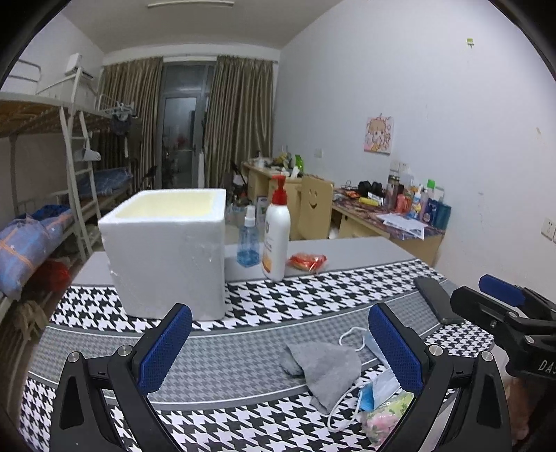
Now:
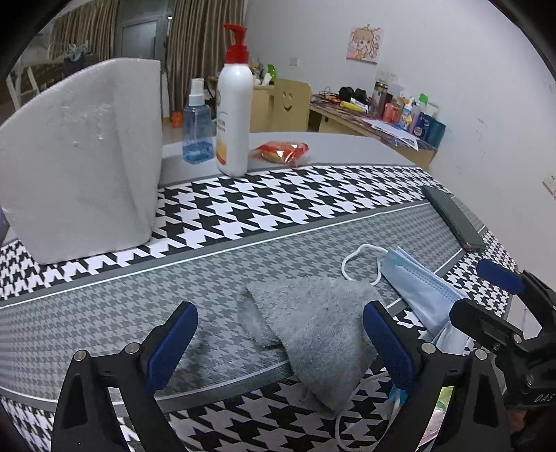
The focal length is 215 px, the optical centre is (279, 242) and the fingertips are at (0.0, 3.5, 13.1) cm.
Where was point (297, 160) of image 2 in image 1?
[318, 269]
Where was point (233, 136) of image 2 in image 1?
[276, 256]
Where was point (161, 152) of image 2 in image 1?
[224, 256]
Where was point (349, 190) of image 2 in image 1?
[353, 290]
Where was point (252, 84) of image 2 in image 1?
[289, 216]
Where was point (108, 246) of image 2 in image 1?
[195, 317]
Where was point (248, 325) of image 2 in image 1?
[285, 364]
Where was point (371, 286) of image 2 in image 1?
[357, 350]
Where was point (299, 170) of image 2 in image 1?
[318, 276]
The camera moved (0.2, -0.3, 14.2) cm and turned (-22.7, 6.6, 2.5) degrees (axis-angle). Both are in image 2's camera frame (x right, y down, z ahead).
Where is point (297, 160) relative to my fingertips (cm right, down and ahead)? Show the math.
Same point in image 1: (318, 269)
Lens distortion: too large to triangulate
Depth ≈ 30.1 cm
Right of the camera ≈ 2.6 cm
Down from the camera ≈ -12.2 cm
Offset = (right, down, depth) - fingertips = (2.6, -12.2, 30.1) - (0.0, 3.5, 13.1) = (2.6, -15.7, 17.0) cm
If I closed now, would that point be between the fingertips? no
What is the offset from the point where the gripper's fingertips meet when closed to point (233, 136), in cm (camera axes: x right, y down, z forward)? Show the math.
Same point in image 1: (276, 256)
Lens distortion: too large to triangulate
Depth ≈ 22.5 cm
Right of the camera ≈ -5.4 cm
Down from the camera ≈ -12.3 cm
Offset = (right, down, depth) - fingertips = (-5.4, -12.3, 22.5) - (0.0, 3.5, 13.1) = (-5.4, -15.8, 9.4) cm
If I closed now, would that point be between the fingertips? no
